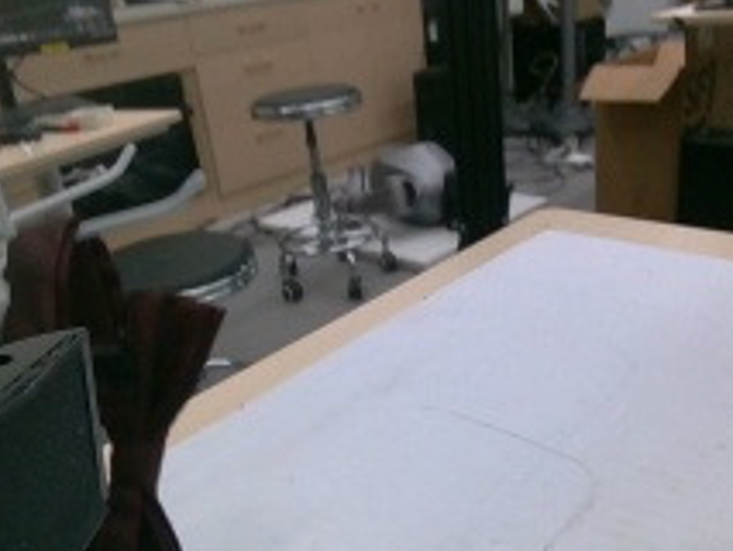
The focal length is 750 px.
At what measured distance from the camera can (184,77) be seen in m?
2.756

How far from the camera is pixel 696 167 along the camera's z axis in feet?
7.263

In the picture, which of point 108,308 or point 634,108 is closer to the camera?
point 108,308

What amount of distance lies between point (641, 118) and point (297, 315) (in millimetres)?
1196

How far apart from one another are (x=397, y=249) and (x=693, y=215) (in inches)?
36.28

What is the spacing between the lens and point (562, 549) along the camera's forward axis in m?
0.360

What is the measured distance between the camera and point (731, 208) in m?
2.181

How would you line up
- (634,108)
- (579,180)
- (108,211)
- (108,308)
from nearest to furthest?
1. (108,308)
2. (634,108)
3. (108,211)
4. (579,180)

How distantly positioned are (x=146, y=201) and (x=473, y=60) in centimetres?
159.3

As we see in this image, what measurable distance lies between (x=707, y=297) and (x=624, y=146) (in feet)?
6.256

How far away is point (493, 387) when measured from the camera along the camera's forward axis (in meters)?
0.504

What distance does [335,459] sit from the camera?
1.474ft

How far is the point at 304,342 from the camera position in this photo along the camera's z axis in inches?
25.22

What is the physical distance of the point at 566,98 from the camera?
11.644 feet

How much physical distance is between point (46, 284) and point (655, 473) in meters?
0.330

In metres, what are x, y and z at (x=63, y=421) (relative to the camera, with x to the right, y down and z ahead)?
(-0.034, 0.017, 0.084)

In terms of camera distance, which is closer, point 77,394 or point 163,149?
point 77,394

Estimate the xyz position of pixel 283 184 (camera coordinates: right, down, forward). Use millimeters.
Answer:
(-346, -379, 3185)

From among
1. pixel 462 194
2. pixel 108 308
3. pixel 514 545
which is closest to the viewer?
pixel 108 308

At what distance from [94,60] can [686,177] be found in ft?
6.301

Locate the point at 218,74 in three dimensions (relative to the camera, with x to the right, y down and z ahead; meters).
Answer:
(-0.551, -0.748, 2.848)

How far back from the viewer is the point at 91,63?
250.7 centimetres

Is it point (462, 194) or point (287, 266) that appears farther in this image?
point (287, 266)
